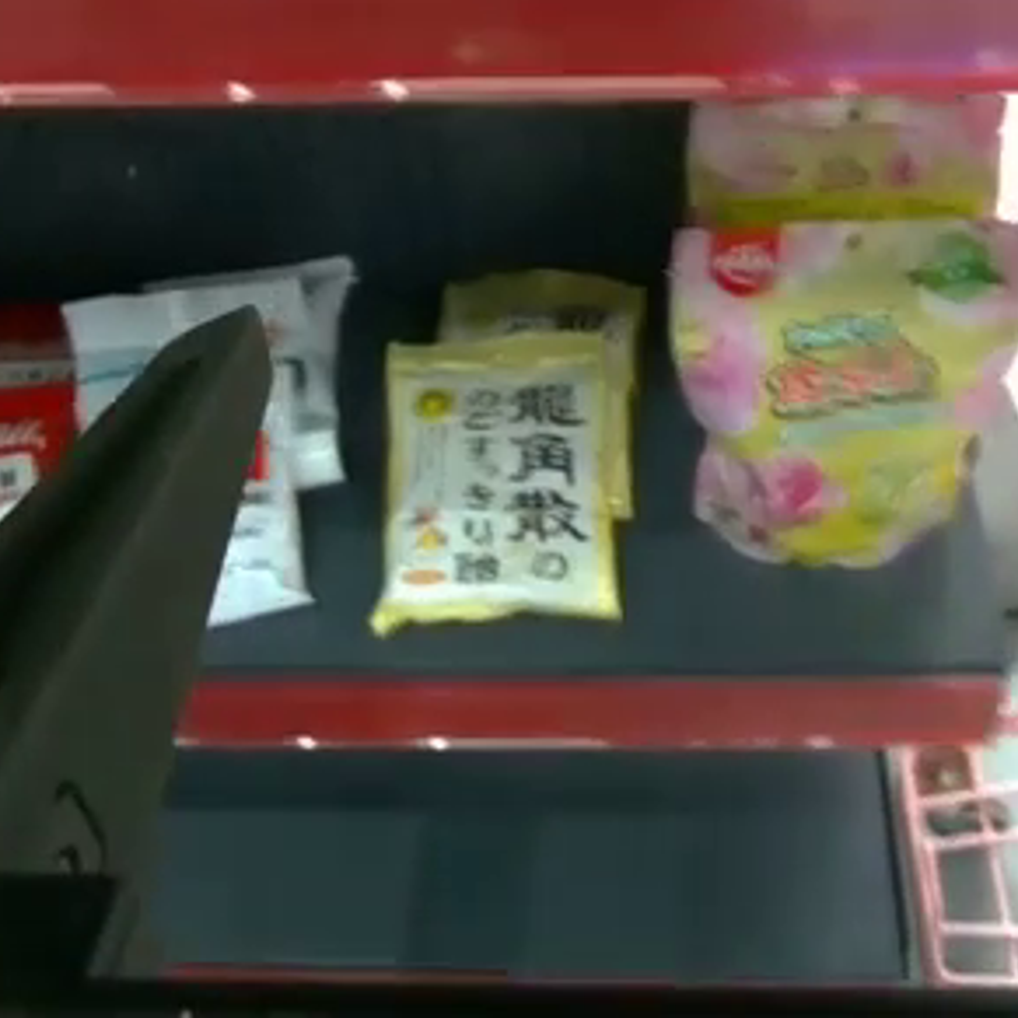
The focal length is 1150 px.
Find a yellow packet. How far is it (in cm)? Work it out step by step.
Position in the image: (515, 474)
Edge pixels: (388, 487), (594, 479)
Apparent size = √((594 - 388)² + (487 - 479)²) = 206 px
Real size ≈ 11.6 cm
Distance = focal length · real size / apparent size = 1150 · 11.6 / 206 = 64.8 cm
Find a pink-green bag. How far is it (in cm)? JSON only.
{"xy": [848, 334], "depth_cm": 54.3}
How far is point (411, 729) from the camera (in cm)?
61.2
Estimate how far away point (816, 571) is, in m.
0.633
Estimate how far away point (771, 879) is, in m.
0.896
